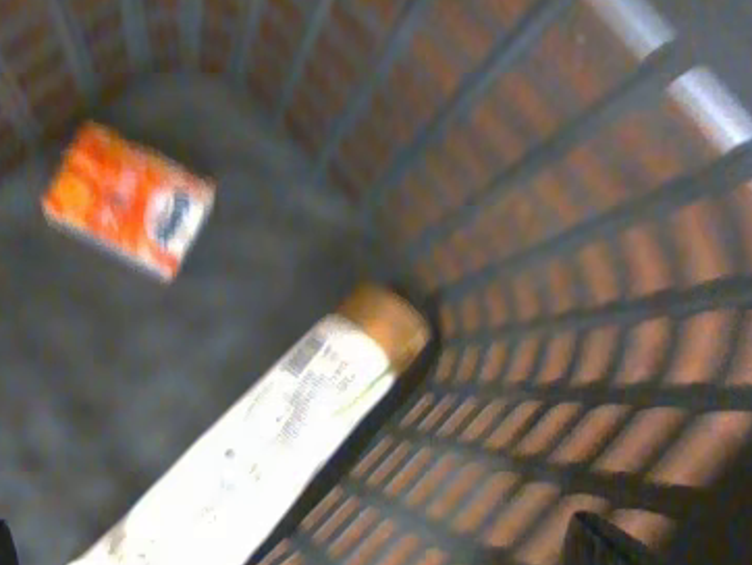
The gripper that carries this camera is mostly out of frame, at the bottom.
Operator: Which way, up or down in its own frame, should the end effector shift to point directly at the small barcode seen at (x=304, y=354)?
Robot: down
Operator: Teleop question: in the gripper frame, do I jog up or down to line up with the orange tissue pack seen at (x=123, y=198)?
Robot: down
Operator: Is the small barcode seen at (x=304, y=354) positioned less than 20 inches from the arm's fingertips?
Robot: yes
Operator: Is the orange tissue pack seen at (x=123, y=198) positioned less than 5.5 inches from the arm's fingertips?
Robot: no
